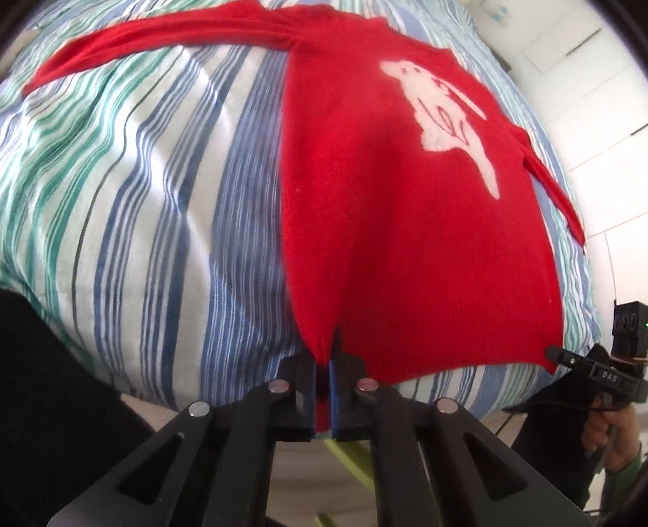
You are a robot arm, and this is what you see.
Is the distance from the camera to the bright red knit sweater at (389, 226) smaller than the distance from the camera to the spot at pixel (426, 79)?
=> yep
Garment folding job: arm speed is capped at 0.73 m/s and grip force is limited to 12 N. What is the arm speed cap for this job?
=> 0.73 m/s
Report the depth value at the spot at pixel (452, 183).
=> About 17.9 cm from the camera.
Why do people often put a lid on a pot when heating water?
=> A lid keeps heat and steam in, so the water boils sooner and uses less energy.
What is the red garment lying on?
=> A striped bedcover
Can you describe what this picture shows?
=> A red long-sleeved sweater with a white animal design is spread out on a striped bedcover, with black gripper jaws in front of it and a person's hand holding a black device at the right.
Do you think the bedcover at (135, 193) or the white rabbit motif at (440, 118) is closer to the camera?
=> The bedcover is closest.
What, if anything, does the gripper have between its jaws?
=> The gripper appears to be pinching the bottom edge of the red sweater.
